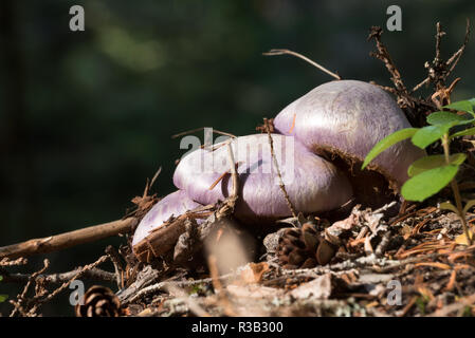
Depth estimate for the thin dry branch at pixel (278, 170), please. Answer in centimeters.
40.9 cm.

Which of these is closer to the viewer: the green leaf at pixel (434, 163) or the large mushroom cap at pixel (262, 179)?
The green leaf.

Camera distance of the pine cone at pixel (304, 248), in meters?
0.386 m.

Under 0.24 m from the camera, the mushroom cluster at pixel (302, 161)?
No.

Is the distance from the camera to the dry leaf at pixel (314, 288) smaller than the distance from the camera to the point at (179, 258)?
Yes.

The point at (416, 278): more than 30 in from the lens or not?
No.

